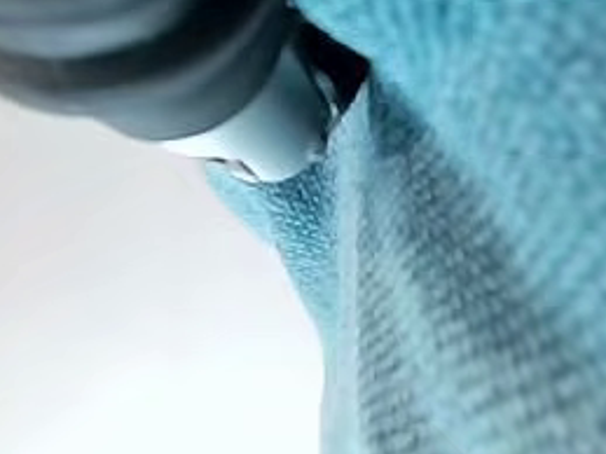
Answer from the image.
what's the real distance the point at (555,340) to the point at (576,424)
0.7 cm
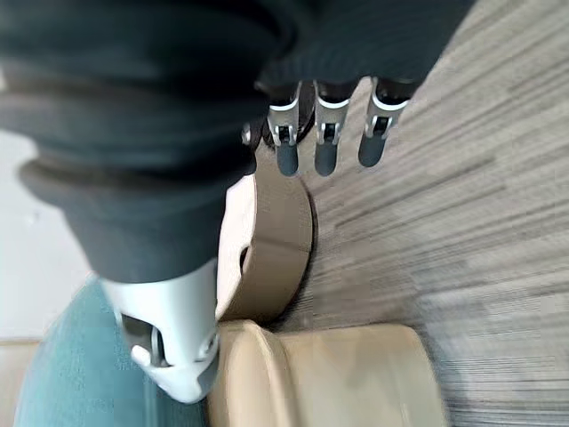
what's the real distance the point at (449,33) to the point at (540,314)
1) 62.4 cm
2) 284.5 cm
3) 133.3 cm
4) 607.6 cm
1
